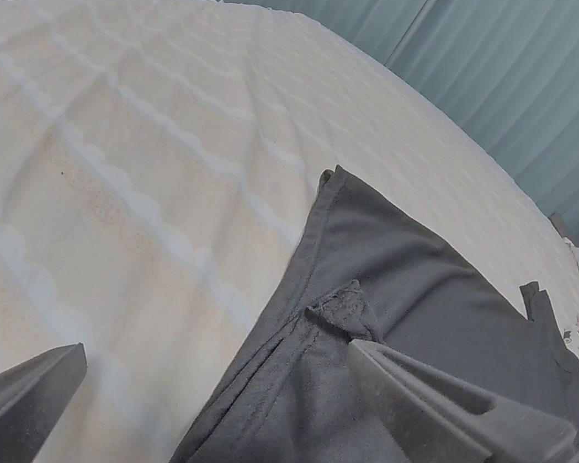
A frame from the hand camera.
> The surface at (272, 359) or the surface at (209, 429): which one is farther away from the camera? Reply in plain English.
I'd go with the surface at (272, 359).
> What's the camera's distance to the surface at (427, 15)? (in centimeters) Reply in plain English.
The depth is 116.0 centimeters.
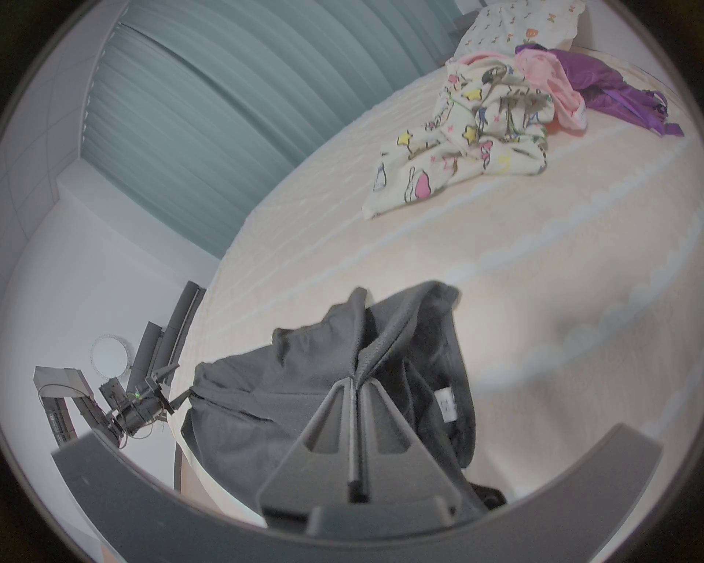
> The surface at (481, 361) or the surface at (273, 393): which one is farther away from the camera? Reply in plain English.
I'd go with the surface at (273, 393).
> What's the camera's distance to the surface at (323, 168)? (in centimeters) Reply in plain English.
The depth is 56.0 centimeters.
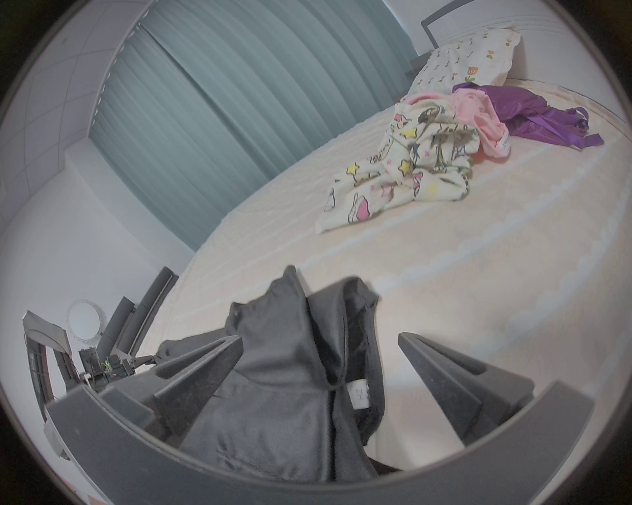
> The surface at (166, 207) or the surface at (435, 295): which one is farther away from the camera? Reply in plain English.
I'd go with the surface at (166, 207).
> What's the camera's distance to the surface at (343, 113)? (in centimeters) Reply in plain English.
The depth is 109.2 centimeters.
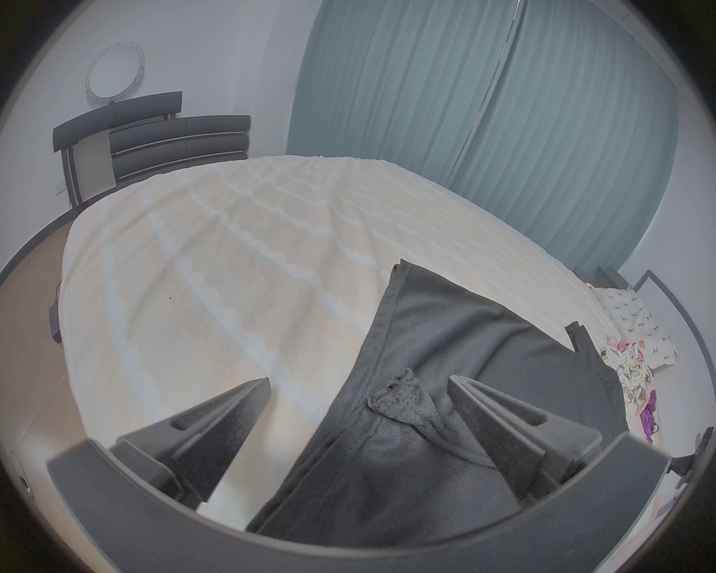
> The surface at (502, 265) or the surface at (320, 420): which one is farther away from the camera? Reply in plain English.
I'd go with the surface at (502, 265).
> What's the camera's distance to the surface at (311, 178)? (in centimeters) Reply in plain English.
The depth is 43.1 centimeters.
